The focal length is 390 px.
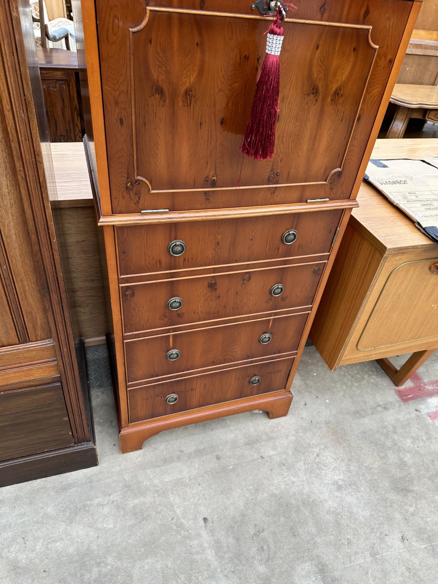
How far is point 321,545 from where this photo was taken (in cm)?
143

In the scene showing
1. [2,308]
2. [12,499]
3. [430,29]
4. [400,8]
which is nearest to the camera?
[400,8]

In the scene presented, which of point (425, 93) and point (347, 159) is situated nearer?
point (347, 159)

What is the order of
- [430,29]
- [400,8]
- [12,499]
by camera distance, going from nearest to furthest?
1. [400,8]
2. [12,499]
3. [430,29]

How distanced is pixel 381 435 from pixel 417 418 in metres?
0.23

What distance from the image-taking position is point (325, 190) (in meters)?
1.17

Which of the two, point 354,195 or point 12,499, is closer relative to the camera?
point 354,195

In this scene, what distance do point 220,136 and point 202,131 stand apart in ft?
0.16

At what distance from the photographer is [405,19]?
92 centimetres

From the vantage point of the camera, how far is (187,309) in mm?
1286

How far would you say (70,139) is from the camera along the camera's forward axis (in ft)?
9.22

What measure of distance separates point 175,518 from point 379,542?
76cm

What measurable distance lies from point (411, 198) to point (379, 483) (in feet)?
3.88

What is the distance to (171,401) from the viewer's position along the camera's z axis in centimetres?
155

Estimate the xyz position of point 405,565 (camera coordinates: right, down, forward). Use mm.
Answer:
(674, 985, 1414)

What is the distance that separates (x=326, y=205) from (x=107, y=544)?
53.6 inches

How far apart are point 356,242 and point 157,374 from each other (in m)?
0.90

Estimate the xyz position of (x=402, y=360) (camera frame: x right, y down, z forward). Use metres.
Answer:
(1.05, 0.39, 2.25)

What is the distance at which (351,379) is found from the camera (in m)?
2.09

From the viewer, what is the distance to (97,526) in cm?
141

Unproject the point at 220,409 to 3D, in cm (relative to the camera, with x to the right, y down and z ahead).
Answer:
(1, 51, 169)

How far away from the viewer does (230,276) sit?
1.26 meters

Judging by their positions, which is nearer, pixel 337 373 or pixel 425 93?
pixel 337 373
